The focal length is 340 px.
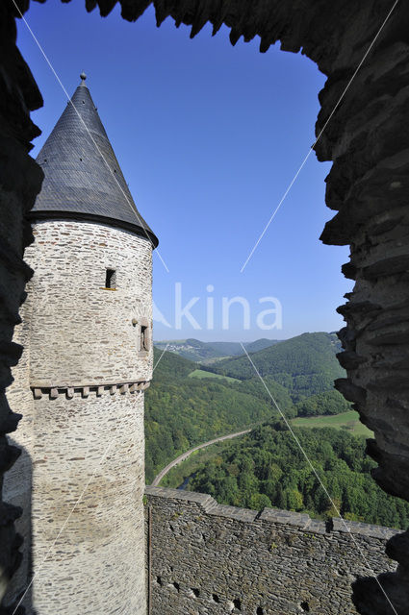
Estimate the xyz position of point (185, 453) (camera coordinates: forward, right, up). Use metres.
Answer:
(47.56, -2.66, -20.16)

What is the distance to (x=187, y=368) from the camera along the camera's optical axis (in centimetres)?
7725

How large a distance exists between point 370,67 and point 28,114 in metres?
1.98

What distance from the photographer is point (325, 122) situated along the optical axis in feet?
7.86

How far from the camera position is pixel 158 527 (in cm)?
823

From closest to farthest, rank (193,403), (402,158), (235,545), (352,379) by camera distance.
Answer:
1. (402,158)
2. (352,379)
3. (235,545)
4. (193,403)

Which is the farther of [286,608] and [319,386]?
[319,386]

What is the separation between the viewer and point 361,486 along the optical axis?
22406mm

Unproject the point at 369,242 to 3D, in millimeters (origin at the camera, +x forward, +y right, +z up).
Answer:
(2170, 1038, 410)

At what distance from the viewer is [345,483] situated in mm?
22844

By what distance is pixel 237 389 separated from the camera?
252 feet

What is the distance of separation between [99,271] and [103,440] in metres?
3.18

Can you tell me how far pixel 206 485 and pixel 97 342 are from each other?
25742mm

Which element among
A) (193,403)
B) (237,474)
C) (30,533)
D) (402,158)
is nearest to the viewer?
(402,158)

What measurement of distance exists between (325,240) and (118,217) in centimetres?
520

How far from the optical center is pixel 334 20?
2211 millimetres

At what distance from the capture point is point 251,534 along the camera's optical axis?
7.30m

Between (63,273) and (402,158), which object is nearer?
(402,158)

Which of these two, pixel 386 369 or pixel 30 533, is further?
pixel 30 533

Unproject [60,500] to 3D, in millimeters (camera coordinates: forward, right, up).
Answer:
(6055, -2541, -3397)

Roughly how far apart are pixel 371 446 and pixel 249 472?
2951 cm

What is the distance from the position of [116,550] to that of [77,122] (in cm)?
878

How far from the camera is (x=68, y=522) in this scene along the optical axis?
6.08 metres
